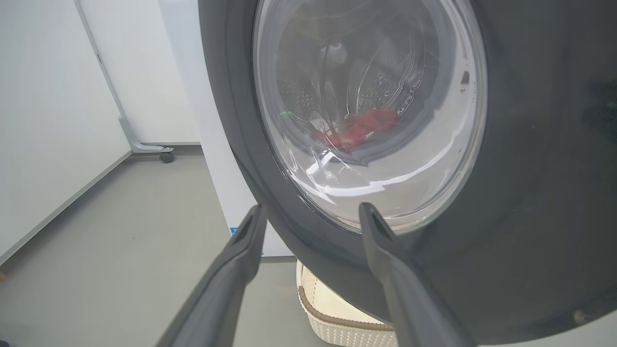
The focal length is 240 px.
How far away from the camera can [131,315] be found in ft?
1.465

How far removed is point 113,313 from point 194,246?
0.206 metres

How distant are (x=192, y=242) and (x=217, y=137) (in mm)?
332

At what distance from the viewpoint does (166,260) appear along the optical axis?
1.825ft

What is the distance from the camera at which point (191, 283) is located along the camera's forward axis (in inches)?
20.52

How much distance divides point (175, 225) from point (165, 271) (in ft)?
0.472

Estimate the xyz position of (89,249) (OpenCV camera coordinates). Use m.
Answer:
(-0.526, 0.158, 0.543)

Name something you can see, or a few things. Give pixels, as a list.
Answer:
- caster [167,157]
- door [530,168]
- basket [333,317]

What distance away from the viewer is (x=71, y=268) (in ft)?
1.634

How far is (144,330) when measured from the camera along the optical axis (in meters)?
0.431

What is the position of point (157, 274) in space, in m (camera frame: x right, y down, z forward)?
(-0.344, 0.206, 0.524)

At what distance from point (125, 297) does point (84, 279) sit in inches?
4.32

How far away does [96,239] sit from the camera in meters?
0.567

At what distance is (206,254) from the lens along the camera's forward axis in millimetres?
589

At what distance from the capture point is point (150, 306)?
1.538ft
